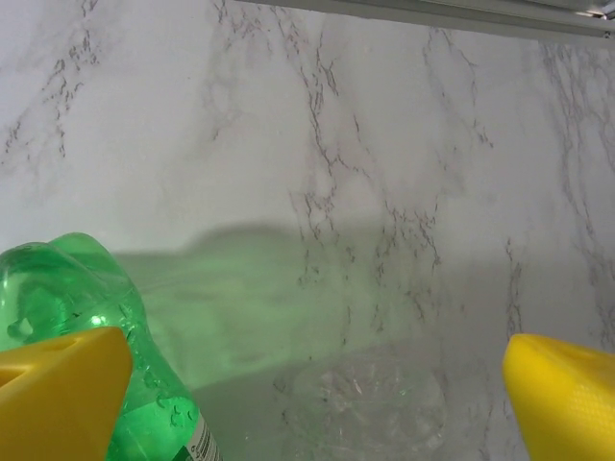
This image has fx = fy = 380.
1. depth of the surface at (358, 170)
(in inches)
The depth is 7.5in.
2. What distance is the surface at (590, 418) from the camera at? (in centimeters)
Approximately 6.6cm.
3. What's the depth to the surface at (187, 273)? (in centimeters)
Approximately 15.0cm.
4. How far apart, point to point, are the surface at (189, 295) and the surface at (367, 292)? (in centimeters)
Somewhere around 8.7cm.
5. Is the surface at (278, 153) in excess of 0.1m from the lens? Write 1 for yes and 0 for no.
1
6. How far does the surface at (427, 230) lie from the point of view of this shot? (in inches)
8.3in, roughly.
